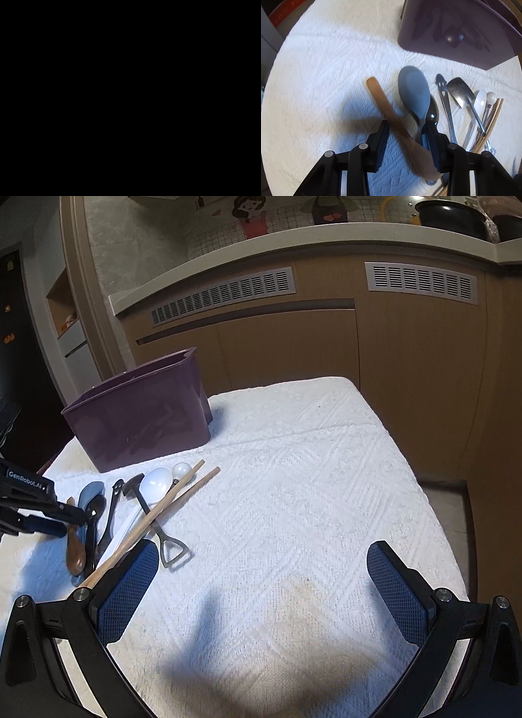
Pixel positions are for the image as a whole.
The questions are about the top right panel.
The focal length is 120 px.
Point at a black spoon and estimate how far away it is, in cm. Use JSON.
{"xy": [433, 112], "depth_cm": 13.8}
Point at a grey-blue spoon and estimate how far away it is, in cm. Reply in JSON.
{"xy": [414, 92], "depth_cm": 12.6}
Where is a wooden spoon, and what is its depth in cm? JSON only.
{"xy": [397, 123], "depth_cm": 12.8}
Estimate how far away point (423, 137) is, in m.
0.126
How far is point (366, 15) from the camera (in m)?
0.153
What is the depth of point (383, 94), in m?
0.130
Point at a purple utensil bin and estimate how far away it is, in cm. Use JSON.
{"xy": [463, 24], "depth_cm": 9.6}
